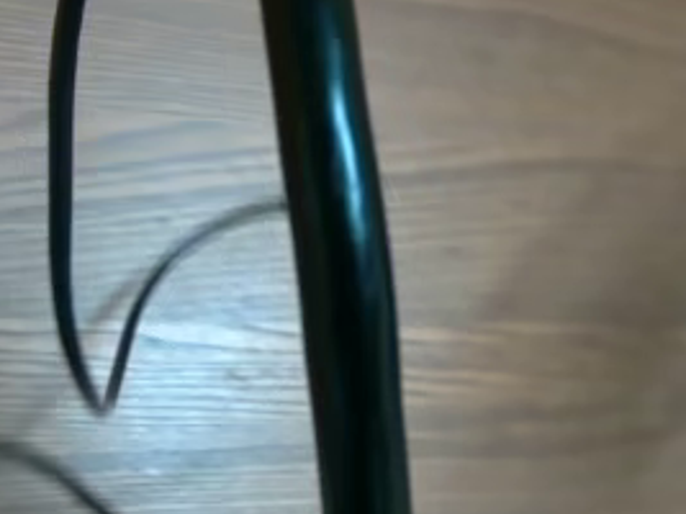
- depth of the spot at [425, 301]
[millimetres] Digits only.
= 534
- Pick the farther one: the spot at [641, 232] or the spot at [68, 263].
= spot at [641, 232]
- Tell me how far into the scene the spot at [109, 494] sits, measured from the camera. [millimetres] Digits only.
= 453
